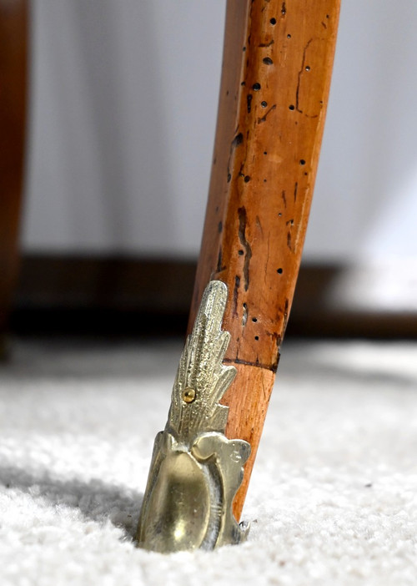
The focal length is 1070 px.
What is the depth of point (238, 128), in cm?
38.7
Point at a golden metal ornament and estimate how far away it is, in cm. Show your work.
Pixel: (197, 448)
Endpoints: (184, 548), (214, 280)
Size in pixels = √((214 - 184)² + (548 - 280)²) = 270 px
True size ≈ 9.2 cm
Distance from the camera = focal length × true size / size in pixels = 1070 × 9.2 / 270 = 36.5 cm
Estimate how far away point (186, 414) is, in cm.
36.8
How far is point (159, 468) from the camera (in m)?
0.366
